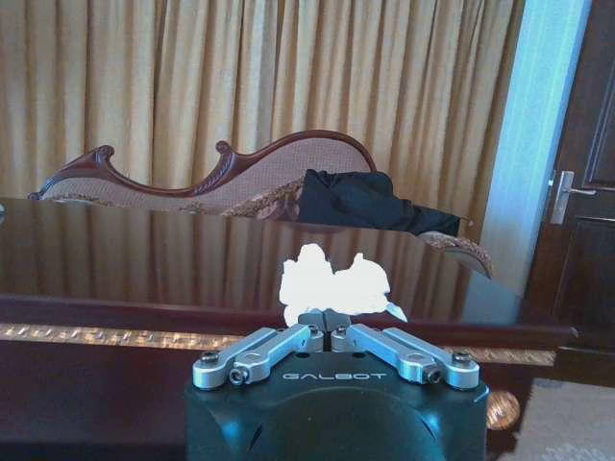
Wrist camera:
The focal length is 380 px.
Q: Tell me the depth offset from pixel 346,216 to pixel 475,162. [m] Number only.
A: 1.29
Q: how far is pixel 196,232 from pixel 127,34 in real life
[m] Number only.
A: 2.13
Q: Depth to pixel 127,34, please. [m] Number only.
A: 2.15
Q: Please identify which of pixel 98,136 and pixel 196,232 is nearest the camera.
A: pixel 196,232
